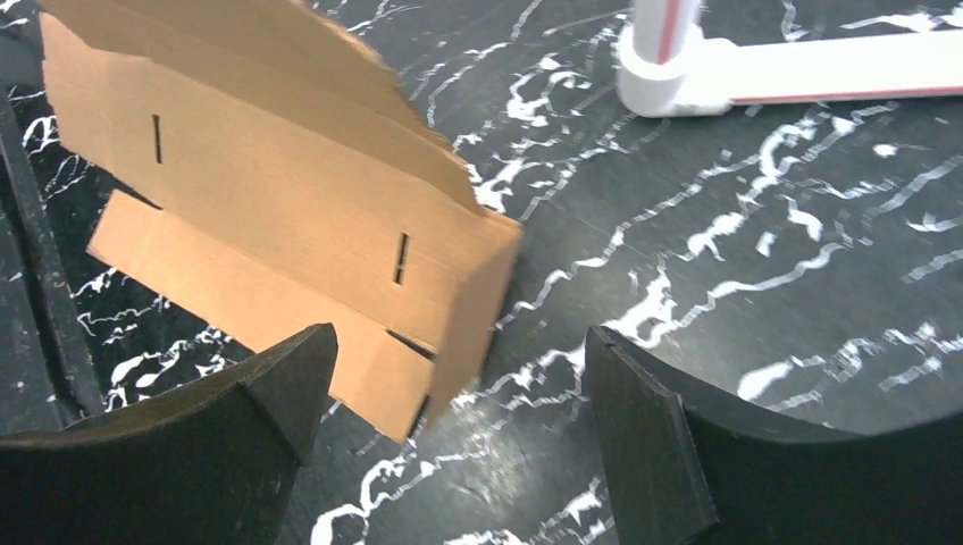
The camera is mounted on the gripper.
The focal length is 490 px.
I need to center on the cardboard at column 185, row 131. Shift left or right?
Going by the photo, left.
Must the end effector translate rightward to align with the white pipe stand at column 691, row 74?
Yes
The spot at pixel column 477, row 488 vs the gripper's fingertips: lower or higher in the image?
In the image, the spot at pixel column 477, row 488 appears lower than the gripper's fingertips.
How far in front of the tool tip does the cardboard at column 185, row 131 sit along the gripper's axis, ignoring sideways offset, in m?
0.149 meters along the approach axis.
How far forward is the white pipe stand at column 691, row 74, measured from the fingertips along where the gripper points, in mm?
Close to 124 millimeters.
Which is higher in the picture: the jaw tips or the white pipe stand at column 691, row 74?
In the picture, the white pipe stand at column 691, row 74 appears higher than the jaw tips.
